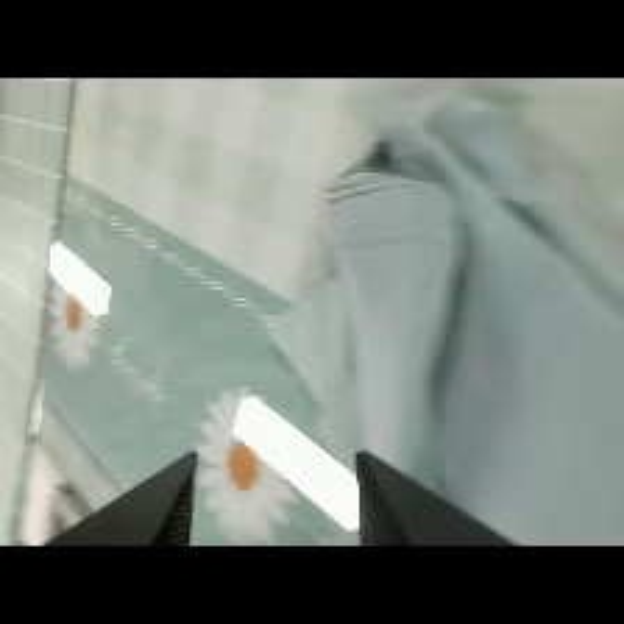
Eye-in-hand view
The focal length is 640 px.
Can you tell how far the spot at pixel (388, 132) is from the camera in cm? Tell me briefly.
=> About 35.8 cm from the camera.
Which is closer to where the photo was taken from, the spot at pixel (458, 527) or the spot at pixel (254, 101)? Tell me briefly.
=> That's the spot at pixel (458, 527).
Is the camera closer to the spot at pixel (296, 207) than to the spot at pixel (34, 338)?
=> yes
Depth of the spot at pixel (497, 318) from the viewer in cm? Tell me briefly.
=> Estimated at 32.1 cm.
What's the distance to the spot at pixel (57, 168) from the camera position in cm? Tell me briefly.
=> 71.3 cm.
